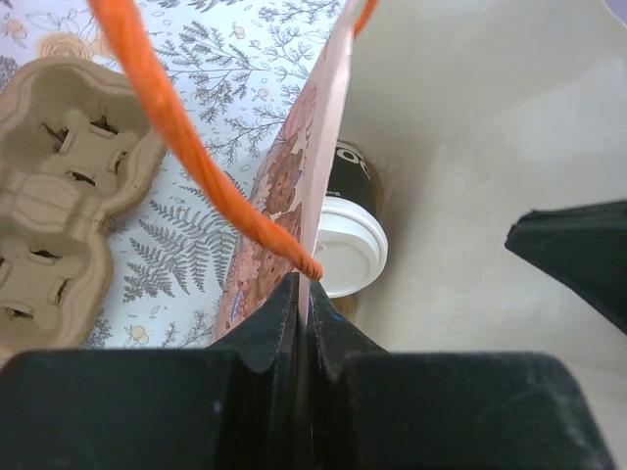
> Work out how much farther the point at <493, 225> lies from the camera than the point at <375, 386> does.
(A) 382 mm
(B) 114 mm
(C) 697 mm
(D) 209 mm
D
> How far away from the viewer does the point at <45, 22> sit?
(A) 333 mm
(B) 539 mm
A
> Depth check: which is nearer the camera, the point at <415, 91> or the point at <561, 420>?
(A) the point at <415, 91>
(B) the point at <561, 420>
B
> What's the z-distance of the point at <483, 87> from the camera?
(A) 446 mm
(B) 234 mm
B
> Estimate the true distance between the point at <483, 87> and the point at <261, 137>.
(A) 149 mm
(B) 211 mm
B
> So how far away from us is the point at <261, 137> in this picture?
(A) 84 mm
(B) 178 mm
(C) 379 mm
C
